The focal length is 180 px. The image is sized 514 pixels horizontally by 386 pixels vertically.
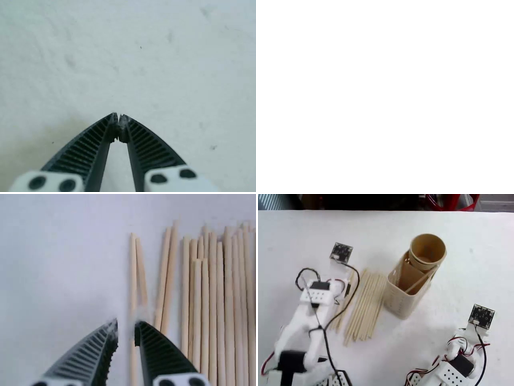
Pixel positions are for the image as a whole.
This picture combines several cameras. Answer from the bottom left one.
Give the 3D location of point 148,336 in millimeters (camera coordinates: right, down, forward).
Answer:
(15, 30, 113)

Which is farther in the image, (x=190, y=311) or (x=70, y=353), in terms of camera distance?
(x=190, y=311)

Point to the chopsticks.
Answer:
(208, 294)

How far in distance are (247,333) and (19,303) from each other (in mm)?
211

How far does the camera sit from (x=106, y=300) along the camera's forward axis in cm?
17.0

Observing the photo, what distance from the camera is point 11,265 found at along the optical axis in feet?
0.577

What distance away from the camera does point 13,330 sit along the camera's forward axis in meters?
0.177

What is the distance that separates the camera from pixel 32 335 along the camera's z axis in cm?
17.6

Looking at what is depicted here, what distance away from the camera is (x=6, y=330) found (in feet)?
0.582

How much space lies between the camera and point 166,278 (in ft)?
0.545

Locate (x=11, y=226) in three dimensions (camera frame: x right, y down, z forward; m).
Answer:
(-0.109, -0.059, 0.175)

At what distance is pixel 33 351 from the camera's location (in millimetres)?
176

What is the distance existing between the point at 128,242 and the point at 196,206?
6.9 cm

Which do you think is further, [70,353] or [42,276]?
[42,276]

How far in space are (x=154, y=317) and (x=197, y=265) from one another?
0.060 meters

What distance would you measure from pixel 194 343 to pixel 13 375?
0.175 metres

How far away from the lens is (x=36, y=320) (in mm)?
175
